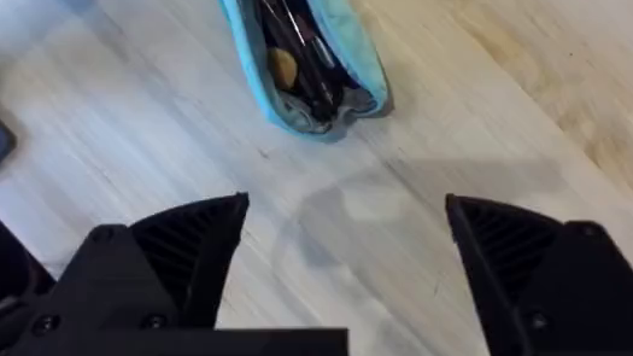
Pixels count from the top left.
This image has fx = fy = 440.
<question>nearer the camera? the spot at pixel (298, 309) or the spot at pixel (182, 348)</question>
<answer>spot at pixel (182, 348)</answer>
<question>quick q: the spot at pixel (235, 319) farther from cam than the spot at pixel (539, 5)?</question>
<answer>Yep.</answer>
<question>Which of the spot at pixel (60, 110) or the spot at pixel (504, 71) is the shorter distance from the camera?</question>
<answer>spot at pixel (504, 71)</answer>
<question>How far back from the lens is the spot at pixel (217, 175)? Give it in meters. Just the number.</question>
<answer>0.425</answer>
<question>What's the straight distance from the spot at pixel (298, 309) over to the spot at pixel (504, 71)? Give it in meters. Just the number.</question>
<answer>0.289</answer>
